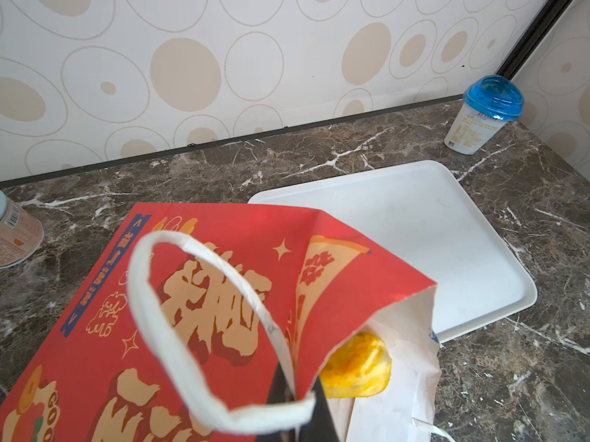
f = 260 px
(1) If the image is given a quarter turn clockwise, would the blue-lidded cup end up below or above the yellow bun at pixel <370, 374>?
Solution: Below.
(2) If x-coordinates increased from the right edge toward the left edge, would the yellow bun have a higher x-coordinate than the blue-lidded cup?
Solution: Yes.
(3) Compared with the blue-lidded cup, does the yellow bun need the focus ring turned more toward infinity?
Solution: No.
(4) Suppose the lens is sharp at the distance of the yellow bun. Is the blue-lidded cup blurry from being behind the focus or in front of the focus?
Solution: Behind the focus.
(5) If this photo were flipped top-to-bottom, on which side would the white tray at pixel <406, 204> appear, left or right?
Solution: Right.
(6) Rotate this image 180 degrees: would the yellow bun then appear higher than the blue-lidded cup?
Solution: Yes.
